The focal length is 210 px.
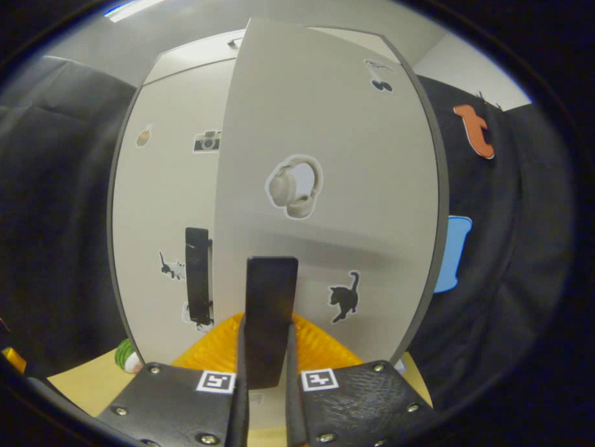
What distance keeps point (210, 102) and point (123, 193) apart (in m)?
0.228

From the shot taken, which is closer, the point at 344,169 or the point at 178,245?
the point at 344,169

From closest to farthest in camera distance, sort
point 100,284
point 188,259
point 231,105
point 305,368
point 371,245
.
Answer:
point 305,368, point 231,105, point 371,245, point 188,259, point 100,284

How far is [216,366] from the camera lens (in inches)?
2.58

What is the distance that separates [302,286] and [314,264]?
0.022 meters

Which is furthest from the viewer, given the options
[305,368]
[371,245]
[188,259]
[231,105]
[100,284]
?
[100,284]

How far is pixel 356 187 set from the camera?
0.174 meters

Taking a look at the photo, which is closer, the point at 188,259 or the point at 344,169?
the point at 344,169

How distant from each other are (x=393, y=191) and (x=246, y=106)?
161 mm

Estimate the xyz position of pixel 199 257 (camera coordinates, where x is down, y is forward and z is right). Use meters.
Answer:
(0.044, 0.220, -0.113)

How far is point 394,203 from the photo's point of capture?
0.190 meters

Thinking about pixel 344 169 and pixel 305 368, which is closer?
pixel 305 368

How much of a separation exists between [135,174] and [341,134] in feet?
1.044

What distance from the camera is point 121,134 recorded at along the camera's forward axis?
259 mm

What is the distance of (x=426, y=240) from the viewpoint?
206 millimetres

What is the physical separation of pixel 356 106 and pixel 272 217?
0.507 feet

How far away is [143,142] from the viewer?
0.842 ft

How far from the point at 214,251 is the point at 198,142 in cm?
20.5

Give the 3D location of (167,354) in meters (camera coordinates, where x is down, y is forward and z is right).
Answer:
(0.301, 0.276, -0.247)

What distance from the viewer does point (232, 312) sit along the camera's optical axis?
0.473 ft

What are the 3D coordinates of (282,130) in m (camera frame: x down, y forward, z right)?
(-0.085, 0.152, -0.009)

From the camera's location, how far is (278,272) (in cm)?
11.8

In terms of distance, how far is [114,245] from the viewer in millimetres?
268
